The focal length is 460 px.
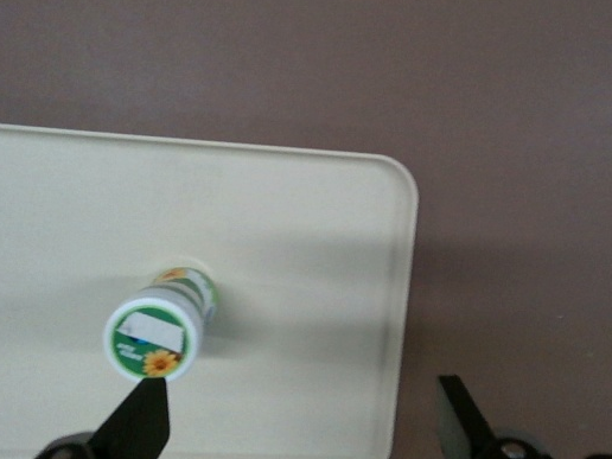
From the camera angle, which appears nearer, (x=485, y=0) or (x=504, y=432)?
(x=485, y=0)

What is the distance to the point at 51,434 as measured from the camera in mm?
371

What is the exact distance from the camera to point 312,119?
0.34m

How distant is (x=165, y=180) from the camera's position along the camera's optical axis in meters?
0.34

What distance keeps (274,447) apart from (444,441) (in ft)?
0.94

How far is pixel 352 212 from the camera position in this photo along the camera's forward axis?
1.153 ft

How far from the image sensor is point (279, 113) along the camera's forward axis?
340 mm

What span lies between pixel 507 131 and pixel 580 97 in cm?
6.5

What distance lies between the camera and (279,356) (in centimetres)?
36.7

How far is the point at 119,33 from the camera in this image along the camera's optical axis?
12.94 inches

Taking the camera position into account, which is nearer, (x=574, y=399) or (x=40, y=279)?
(x=40, y=279)

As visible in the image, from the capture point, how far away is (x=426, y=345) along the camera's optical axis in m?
0.37

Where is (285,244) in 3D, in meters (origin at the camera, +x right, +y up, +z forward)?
(-0.015, -0.012, 0.354)

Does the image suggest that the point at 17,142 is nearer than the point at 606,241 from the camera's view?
Yes

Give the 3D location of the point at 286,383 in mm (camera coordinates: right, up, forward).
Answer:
(-15, -124, 371)

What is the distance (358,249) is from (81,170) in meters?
0.21

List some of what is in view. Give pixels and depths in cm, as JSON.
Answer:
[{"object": "tray", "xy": [305, 235], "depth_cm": 35.3}, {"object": "gum", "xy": [152, 342], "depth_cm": 26.2}]

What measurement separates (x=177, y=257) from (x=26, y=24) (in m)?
0.19
